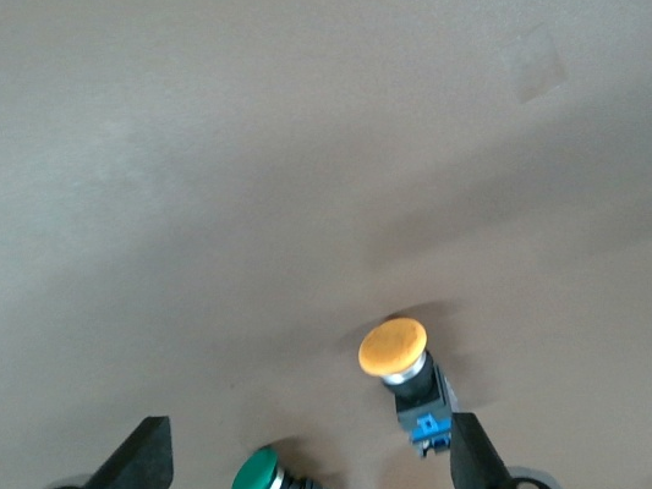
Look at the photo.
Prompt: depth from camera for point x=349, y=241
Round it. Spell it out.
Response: Twenty-six centimetres

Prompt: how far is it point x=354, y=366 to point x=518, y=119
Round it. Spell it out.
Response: Seventeen centimetres

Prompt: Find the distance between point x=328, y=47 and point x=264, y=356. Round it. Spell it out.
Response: Eighteen centimetres

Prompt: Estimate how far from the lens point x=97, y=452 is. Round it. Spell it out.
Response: Thirty-four centimetres

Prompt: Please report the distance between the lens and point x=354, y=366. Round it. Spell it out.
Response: Twenty-nine centimetres

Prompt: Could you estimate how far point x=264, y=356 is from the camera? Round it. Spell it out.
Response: Twenty-nine centimetres

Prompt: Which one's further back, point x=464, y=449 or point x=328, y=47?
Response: Point x=328, y=47

